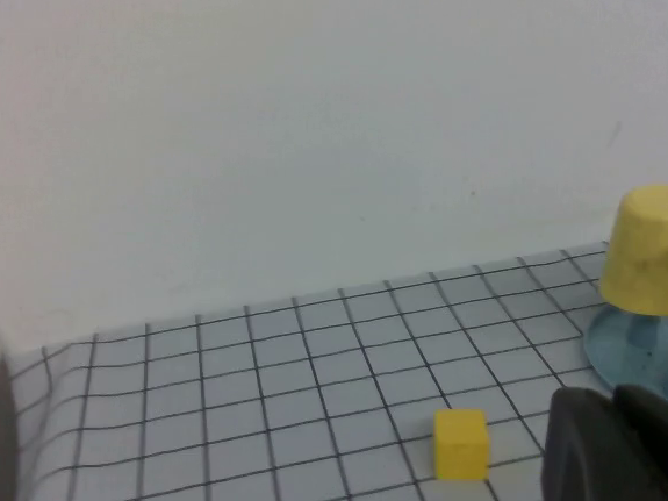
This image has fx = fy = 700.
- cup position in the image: (x=652, y=251)
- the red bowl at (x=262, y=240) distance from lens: no red bowl in this image
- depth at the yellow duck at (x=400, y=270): yellow duck not found
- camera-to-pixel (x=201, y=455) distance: 0.59 m
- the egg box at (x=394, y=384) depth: no egg box in this image
